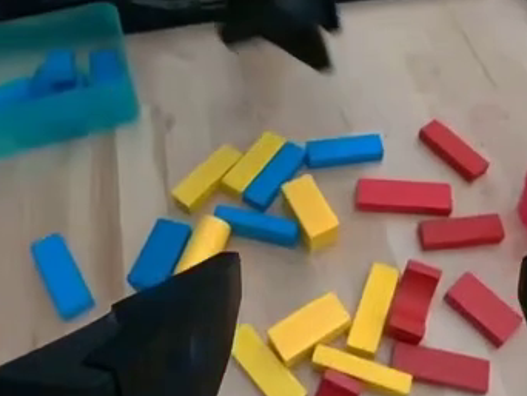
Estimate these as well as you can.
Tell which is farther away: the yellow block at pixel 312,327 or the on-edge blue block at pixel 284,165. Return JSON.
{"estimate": "on-edge blue block"}
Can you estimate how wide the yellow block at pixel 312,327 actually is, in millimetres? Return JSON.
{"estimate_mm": 30}
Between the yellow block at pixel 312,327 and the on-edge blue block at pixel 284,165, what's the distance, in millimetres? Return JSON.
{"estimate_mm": 168}
